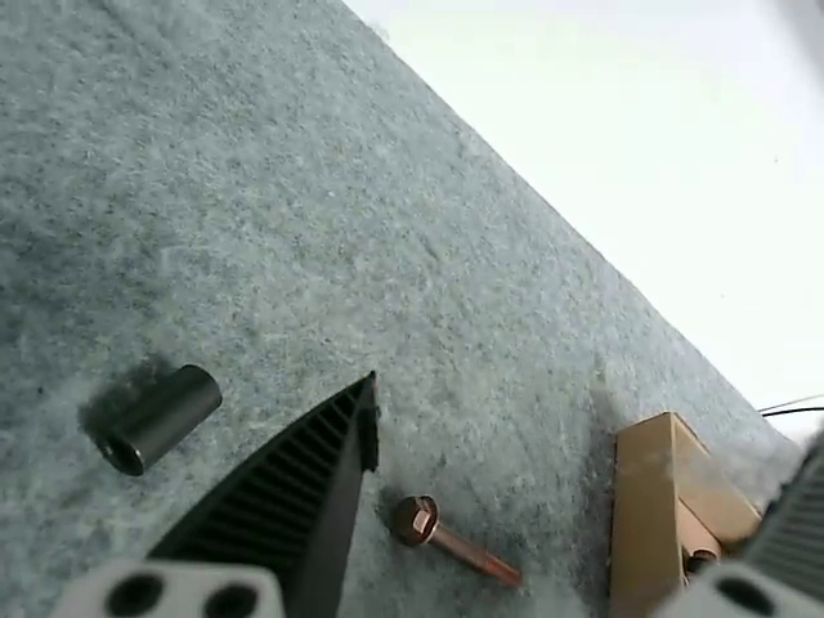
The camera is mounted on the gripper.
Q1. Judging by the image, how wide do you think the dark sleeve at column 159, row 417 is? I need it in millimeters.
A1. 19 mm

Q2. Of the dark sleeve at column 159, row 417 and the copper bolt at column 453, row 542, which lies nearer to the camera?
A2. the dark sleeve

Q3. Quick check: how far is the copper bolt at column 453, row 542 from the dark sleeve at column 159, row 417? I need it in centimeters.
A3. 12.5 cm

